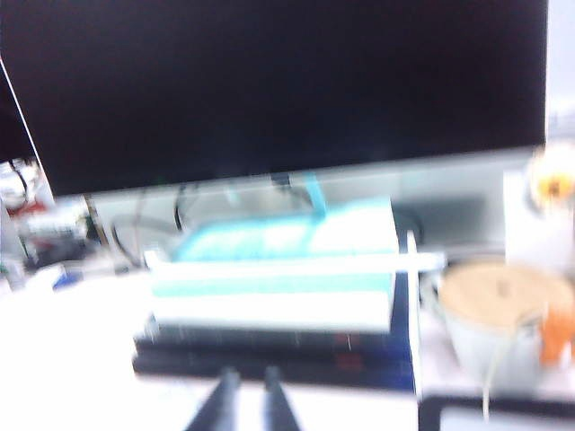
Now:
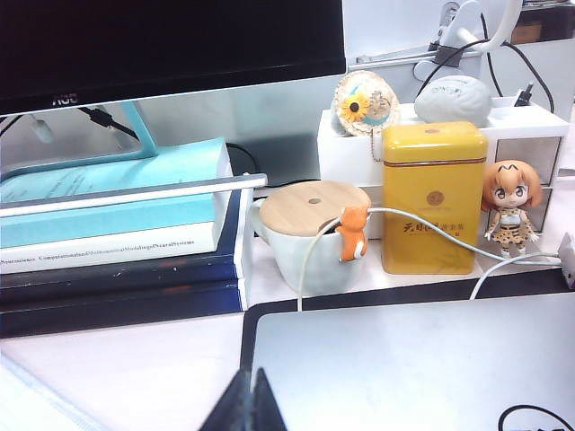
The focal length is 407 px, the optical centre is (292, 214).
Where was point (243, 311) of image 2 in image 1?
[417, 395]
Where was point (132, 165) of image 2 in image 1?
[305, 227]
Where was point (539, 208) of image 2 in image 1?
out of view
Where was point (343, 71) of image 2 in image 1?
[541, 142]
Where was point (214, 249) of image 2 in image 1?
[388, 328]
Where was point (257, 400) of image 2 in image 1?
on the gripper
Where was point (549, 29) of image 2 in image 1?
out of view
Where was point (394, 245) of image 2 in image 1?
out of view
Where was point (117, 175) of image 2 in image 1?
[293, 237]
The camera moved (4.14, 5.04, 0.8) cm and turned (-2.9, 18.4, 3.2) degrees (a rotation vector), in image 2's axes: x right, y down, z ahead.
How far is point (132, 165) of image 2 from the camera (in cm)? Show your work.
Match in image 1: (305, 227)
Lens distortion: small
Corrected for the turn = (305, 227) rotated by (2.9, -18.4, -3.2) degrees = (171, 209)
Parallax in y = 209 − 165 = 44 px
Pixels from centre = 209 − 214 = -5 px
Depth = (focal length × move down − pixels from centre × move ahead) ÷ parallax = (407 × 5.04 − (-5) × 0.8) ÷ 44 = (2051.28 − (-4)) ÷ 44 = 2055.28 ÷ 44 = 46.7 cm
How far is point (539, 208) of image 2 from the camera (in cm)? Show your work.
Match in image 1: out of view, so can't triangulate
Depth by eye ≈ 38.7 cm
